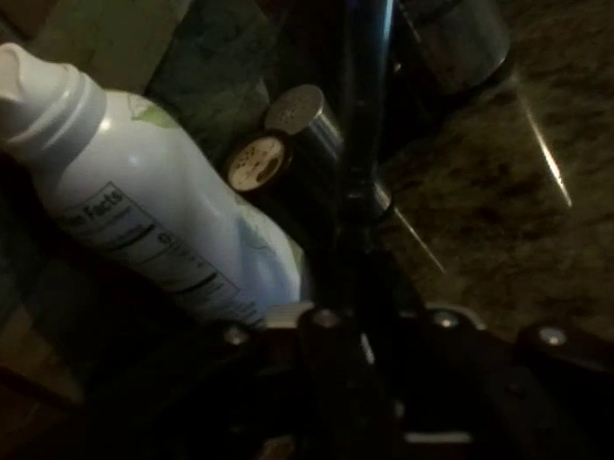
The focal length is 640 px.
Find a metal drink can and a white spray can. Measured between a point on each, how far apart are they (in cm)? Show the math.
Metal drink can: pixel (452, 19), depth ≈ 31.5 cm
White spray can: pixel (181, 210), depth ≈ 20.9 cm
Gap in the image plane ≈ 15.9 cm
Depth gap = 31.5 - 20.9 = 10.6 cm
Distance = √(gap in the image plane² + depth gap²) = √(15.9² + 10.6²) = 19.1 cm
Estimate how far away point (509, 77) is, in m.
0.343
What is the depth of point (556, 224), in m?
0.284
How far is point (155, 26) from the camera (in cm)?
26.3
